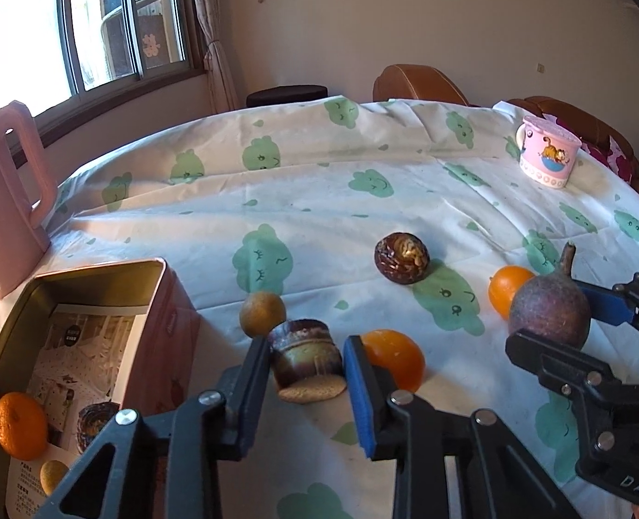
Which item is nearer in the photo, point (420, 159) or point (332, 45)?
point (420, 159)

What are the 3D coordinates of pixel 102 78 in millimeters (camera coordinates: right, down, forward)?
(-1126, -989, 930)

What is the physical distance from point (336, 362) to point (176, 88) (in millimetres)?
2016

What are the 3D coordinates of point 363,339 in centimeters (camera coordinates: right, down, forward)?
(2.1, 3.7, 12.7)

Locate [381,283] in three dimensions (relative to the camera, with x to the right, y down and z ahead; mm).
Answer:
(40, 15, 181)

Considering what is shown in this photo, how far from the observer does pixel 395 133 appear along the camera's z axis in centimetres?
32.8

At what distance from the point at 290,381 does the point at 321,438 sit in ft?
0.112

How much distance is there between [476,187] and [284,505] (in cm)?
32.8

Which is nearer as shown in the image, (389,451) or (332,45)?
(389,451)

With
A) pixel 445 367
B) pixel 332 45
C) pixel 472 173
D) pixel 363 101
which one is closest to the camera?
pixel 445 367

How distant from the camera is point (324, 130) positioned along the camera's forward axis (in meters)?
0.325

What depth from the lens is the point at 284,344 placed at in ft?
0.394

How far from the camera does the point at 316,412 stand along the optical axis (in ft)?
0.398

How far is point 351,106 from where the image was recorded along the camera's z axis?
13.32 inches

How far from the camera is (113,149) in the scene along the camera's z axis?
1037 millimetres

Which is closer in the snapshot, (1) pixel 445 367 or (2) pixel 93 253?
(1) pixel 445 367

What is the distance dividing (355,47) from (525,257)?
2366 millimetres

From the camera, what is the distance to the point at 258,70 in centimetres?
199.4

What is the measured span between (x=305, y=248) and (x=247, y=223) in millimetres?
58

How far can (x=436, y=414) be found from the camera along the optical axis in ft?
0.223

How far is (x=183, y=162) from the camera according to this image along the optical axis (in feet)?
0.982

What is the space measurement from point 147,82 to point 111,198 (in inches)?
60.23

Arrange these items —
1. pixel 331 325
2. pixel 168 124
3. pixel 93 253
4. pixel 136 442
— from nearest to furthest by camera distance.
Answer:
pixel 136 442 → pixel 331 325 → pixel 93 253 → pixel 168 124
